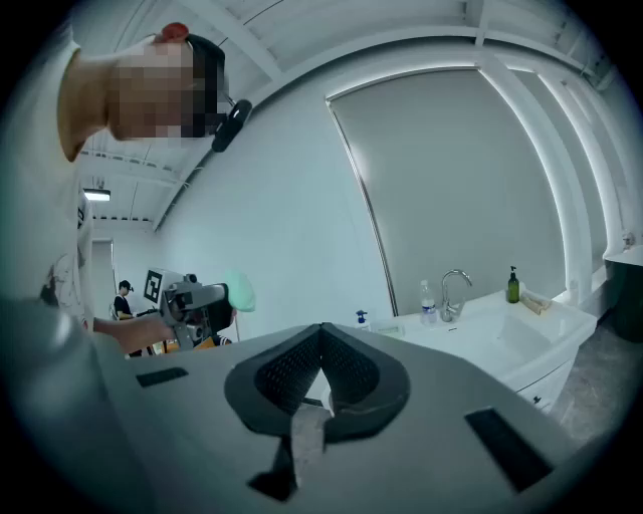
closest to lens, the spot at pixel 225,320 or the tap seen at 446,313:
the spot at pixel 225,320
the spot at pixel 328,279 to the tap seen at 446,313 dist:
0.654 m
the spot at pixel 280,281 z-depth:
1.035 m
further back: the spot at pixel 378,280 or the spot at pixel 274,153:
the spot at pixel 274,153
